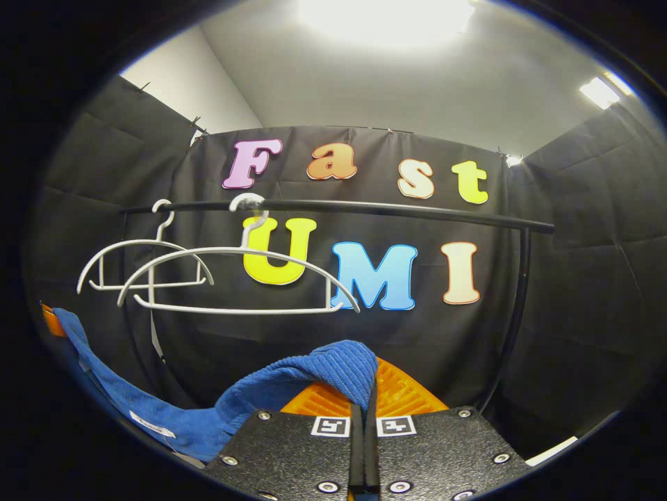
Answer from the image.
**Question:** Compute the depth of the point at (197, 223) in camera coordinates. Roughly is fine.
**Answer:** ~913 millimetres

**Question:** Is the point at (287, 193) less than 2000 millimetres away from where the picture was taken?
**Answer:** yes

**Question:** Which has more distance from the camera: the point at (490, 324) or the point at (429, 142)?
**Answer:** the point at (429, 142)

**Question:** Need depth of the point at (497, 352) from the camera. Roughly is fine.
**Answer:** ~694 millimetres

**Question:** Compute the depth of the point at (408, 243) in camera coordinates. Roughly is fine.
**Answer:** ~871 millimetres

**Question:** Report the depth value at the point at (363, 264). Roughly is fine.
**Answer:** ~867 millimetres

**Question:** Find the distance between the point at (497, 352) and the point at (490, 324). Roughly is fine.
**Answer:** ~161 millimetres

